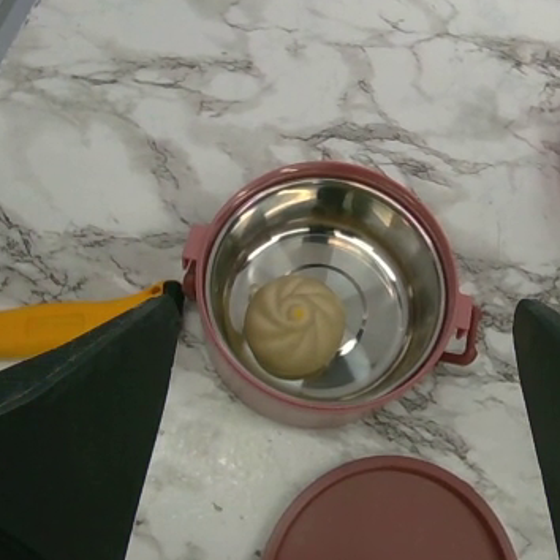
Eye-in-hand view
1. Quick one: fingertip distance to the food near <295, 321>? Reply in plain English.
Looks like 8.1 inches.
